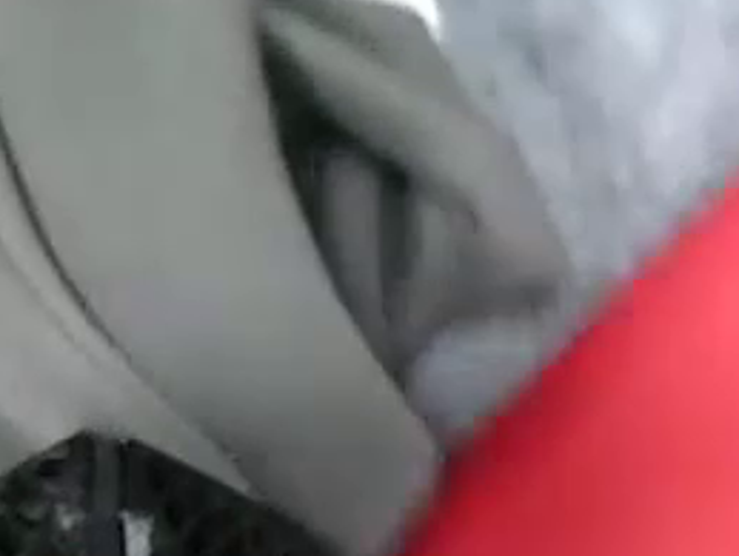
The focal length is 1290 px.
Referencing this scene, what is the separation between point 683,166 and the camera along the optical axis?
0.404 feet

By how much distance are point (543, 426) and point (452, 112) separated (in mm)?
28

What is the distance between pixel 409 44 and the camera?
0.352 ft

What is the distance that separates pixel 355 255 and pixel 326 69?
0.017 m

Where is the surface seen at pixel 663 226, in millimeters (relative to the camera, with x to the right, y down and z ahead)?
(27, -5, 124)

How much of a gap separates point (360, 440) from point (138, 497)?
2.2cm

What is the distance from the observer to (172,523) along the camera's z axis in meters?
0.117

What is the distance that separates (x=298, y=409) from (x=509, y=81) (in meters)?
0.035

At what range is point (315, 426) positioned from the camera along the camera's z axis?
4.74 inches

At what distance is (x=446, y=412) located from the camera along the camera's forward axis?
124mm

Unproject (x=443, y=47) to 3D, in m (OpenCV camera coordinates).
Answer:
(0.006, -0.020, 0.117)

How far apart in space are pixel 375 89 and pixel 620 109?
0.085ft

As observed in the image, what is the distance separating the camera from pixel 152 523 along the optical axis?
4.63 inches

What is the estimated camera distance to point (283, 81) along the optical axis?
108 millimetres

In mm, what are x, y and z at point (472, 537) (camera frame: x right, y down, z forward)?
(9, 23, 117)

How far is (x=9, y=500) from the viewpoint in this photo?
0.116 metres

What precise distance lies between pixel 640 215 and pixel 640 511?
28mm

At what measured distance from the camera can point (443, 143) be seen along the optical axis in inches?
4.27
